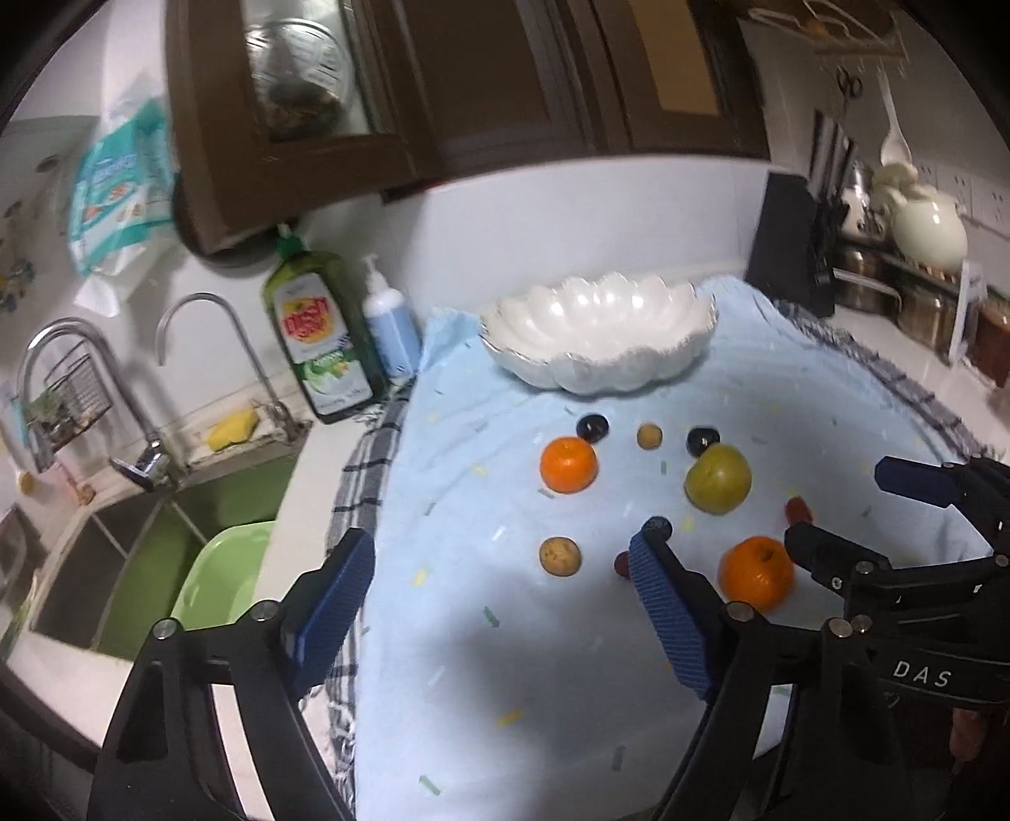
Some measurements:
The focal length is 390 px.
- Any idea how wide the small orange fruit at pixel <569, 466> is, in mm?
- 45 millimeters.
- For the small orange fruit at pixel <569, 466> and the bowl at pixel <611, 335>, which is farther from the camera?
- The bowl.
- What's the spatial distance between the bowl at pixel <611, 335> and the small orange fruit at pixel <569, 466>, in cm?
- 28 centimeters.
